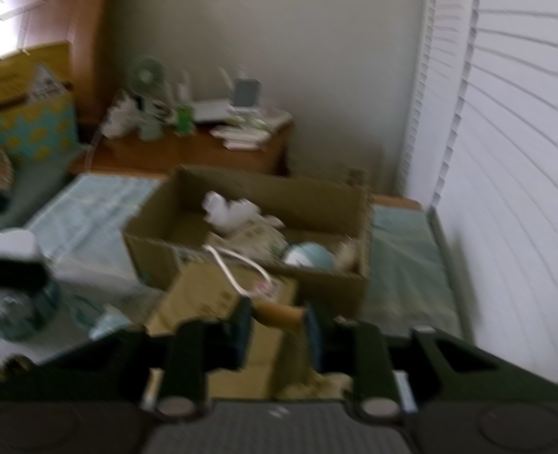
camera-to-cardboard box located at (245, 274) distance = 26.8 cm
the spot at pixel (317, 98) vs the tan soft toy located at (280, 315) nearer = the tan soft toy located at (280, 315)
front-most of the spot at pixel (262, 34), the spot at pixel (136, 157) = the spot at pixel (136, 157)
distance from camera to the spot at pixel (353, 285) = 26.8 cm
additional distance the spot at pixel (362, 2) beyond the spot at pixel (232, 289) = 49.3 cm
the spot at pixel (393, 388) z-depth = 6.2 cm
